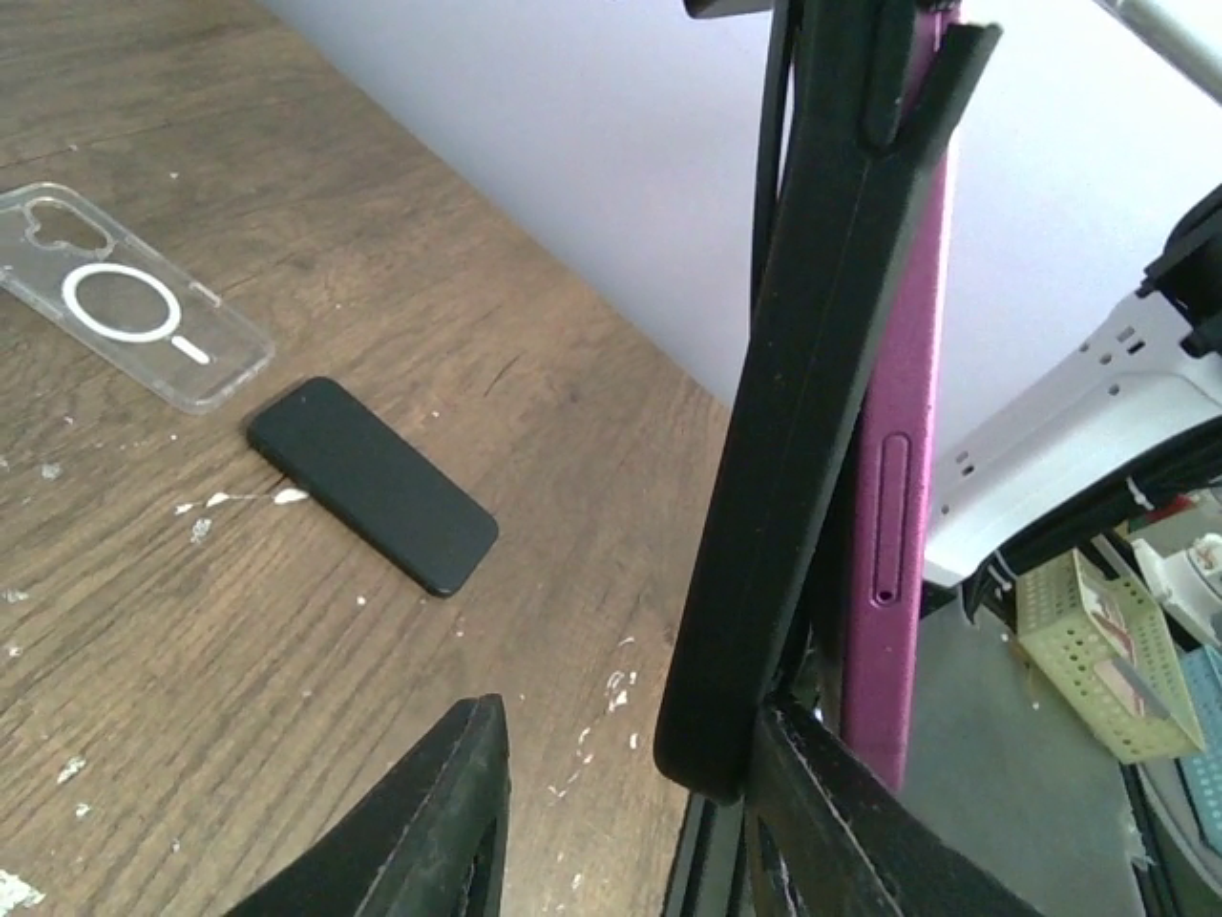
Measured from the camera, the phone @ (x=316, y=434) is 17 inches away.
